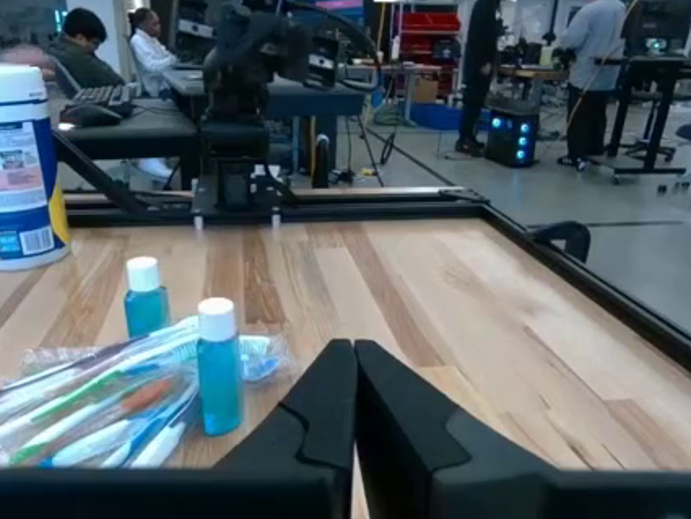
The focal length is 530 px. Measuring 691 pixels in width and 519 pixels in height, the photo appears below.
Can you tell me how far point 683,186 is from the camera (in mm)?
5016

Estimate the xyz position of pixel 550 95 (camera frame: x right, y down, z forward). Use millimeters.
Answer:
(2040, -1646, 5497)

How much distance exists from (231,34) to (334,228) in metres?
0.313

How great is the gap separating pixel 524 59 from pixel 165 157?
15.697 ft

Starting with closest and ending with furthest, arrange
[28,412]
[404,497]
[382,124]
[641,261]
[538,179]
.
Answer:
[404,497] → [28,412] → [641,261] → [538,179] → [382,124]

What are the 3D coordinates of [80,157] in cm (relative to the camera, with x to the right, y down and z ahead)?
(-34.9, -13.5, 66.8)

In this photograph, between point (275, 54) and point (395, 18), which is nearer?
point (275, 54)

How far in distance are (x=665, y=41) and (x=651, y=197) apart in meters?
1.310

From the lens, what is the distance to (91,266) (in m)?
0.592

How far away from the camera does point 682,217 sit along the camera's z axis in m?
4.194

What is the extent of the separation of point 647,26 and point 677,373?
5160 mm

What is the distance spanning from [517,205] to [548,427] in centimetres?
409.9

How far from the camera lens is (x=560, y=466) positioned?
0.345 metres

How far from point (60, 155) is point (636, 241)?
3758mm

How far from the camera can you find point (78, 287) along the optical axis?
0.541 meters

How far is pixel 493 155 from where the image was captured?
17.414 feet

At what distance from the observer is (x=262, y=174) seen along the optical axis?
0.768 meters

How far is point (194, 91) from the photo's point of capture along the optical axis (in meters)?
1.126

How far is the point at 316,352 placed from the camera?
452mm

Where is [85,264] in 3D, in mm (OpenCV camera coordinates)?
(-306, 6, 596)

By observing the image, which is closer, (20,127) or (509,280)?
(20,127)

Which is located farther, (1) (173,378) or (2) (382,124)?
(2) (382,124)

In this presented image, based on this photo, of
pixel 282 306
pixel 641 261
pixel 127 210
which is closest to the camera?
pixel 282 306
